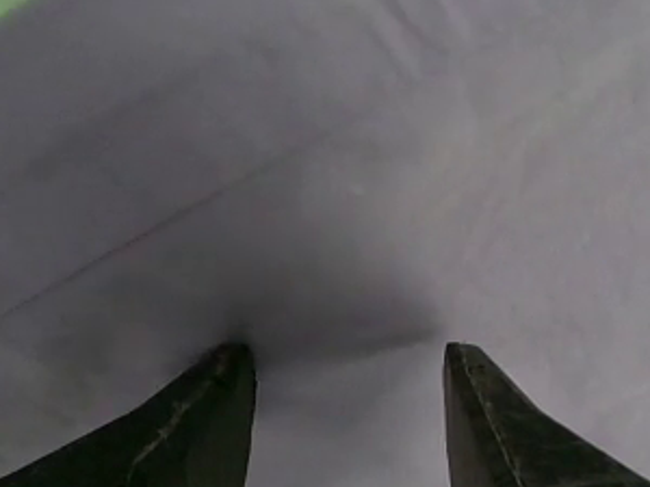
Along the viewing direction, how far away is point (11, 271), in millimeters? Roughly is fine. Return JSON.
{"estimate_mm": 125}
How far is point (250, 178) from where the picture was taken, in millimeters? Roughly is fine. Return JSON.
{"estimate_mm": 125}
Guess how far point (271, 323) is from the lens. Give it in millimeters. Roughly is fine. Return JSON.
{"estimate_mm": 145}
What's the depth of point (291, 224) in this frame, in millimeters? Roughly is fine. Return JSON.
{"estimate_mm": 133}
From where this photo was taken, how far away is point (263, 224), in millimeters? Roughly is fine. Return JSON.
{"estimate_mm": 131}
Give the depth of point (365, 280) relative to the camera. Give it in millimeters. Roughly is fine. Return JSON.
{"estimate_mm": 144}
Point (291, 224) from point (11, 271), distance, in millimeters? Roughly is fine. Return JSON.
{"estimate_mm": 41}
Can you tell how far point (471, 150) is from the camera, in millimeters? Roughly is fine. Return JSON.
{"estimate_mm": 133}
